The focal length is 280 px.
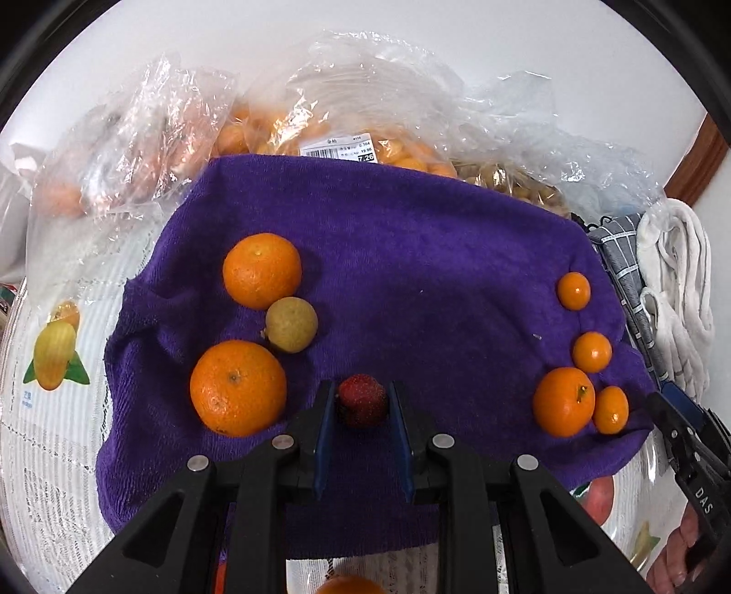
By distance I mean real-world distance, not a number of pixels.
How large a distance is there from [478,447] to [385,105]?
0.252 m

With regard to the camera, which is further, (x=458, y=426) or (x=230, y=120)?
(x=230, y=120)

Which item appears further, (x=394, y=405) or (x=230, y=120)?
(x=230, y=120)

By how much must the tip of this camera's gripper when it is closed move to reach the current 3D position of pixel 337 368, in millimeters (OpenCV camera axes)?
(-11, -10, 4)

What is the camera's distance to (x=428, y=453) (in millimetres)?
73

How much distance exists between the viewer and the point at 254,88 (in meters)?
0.162

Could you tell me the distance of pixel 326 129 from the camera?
0.593 feet

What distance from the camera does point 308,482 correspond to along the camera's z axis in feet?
0.210

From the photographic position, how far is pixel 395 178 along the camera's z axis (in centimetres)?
17.4

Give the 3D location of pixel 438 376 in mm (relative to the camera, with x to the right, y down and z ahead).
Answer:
(41, 31, 142)

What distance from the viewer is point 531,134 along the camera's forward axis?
190 millimetres

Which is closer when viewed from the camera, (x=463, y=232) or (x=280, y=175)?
(x=280, y=175)

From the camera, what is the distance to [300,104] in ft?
0.532

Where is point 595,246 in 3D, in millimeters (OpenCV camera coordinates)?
(269, -81, 231)

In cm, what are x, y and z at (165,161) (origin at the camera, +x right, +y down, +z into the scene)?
(-14.4, -11.4, 14.5)

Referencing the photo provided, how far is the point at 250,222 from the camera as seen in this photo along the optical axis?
0.160 m

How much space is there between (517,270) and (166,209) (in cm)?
26.5

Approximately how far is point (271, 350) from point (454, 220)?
160 millimetres

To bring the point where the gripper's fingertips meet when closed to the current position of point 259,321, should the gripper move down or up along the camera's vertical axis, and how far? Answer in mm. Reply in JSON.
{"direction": "up", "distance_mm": 32}

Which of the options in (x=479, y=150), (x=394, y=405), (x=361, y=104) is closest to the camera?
(x=394, y=405)

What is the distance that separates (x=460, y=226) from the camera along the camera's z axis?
0.199m

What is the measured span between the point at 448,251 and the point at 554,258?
11.9cm

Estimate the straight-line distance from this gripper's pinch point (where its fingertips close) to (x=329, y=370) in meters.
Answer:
0.018

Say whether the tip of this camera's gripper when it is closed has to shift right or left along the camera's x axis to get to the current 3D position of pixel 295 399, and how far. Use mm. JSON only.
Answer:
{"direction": "left", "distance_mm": 30}

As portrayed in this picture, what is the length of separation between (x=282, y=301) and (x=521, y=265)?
0.187m

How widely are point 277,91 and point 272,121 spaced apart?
27 mm

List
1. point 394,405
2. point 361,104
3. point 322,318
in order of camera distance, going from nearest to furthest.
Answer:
point 394,405 → point 322,318 → point 361,104
